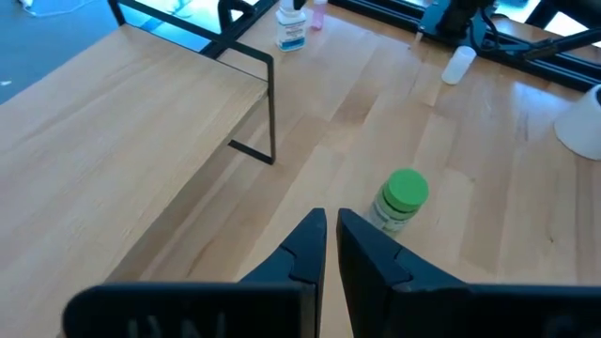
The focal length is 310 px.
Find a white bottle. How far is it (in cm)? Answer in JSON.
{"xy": [291, 17], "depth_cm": 51.8}
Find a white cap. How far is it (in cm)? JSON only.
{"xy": [464, 55], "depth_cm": 51.9}
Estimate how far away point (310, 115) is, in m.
0.501
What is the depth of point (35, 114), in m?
0.269
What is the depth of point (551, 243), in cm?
41.2
